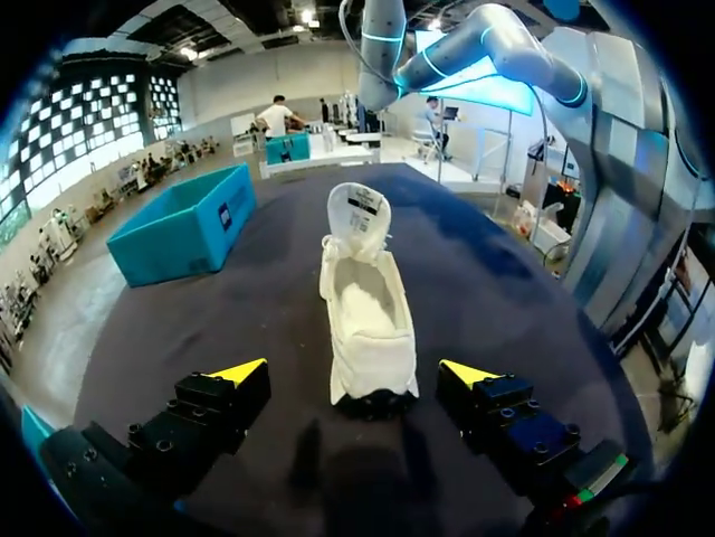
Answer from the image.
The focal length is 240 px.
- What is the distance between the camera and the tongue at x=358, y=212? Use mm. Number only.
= 248
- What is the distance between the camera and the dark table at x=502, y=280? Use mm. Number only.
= 357
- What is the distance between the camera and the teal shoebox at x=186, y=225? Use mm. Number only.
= 338
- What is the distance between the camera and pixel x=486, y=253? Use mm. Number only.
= 420
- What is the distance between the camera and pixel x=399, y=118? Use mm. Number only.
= 4523
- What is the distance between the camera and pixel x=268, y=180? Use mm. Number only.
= 890
